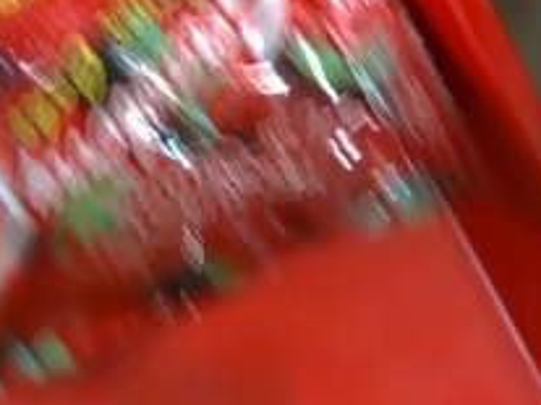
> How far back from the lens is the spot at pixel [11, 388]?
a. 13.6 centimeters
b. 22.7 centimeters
a. 13.6 centimeters
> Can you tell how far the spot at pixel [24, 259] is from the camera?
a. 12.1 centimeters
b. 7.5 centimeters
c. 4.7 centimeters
a. 12.1 centimeters
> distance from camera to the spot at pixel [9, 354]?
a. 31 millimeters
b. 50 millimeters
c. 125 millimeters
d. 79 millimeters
c. 125 millimeters
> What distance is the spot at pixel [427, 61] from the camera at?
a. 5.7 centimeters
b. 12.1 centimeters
b. 12.1 centimeters
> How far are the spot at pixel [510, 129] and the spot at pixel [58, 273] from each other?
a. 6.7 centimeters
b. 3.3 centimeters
a. 6.7 centimeters
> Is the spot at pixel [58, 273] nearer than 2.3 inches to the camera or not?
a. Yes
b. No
b. No
